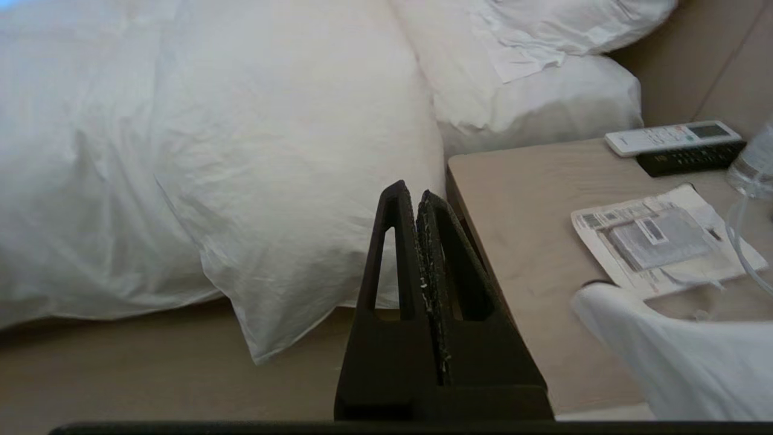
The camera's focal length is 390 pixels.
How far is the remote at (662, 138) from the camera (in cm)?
63.3
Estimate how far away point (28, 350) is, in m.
0.929
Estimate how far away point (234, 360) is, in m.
0.905
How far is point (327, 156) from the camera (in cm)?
52.3
